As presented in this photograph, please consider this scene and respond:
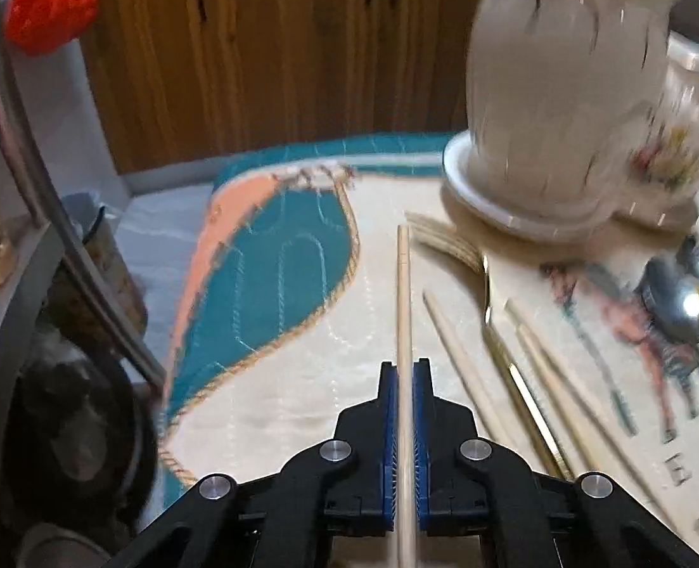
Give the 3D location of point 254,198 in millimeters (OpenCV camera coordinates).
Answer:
(-55, -48, 215)

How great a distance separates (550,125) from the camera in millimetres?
132

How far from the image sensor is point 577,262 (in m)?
0.178

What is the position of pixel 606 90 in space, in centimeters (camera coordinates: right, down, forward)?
(9.3, -7.3, 10.9)

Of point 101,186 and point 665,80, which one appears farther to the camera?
point 101,186

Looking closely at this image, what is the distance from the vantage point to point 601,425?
4.78 inches

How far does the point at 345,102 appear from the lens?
38.54 inches

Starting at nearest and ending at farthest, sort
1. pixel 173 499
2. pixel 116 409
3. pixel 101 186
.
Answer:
1. pixel 173 499
2. pixel 116 409
3. pixel 101 186

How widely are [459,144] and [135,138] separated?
1070mm

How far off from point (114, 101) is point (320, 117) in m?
0.601

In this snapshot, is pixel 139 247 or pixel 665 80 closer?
pixel 665 80

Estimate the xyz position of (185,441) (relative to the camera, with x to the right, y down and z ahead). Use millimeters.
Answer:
(-61, 56, 125)

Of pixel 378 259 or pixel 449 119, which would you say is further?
pixel 449 119

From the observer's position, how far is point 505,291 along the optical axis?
16.8cm

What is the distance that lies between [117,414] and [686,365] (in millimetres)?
650

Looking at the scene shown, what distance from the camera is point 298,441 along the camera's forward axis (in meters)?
0.126

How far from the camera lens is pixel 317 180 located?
0.220 meters

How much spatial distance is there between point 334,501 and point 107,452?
1.876ft

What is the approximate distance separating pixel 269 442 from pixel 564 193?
16.2cm

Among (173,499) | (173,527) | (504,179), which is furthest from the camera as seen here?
(504,179)

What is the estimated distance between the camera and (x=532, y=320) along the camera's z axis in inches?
6.16

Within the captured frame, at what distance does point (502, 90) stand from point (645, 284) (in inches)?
4.79

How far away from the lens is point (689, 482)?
9.6cm
